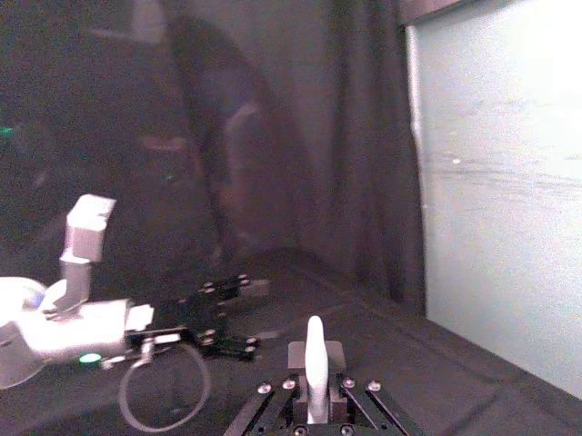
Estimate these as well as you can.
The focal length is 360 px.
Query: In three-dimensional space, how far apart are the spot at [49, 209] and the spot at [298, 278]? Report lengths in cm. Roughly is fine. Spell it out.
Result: fifty-three centimetres
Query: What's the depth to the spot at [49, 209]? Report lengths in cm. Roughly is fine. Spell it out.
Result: seventy-two centimetres
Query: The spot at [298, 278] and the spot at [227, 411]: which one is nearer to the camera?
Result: the spot at [227, 411]
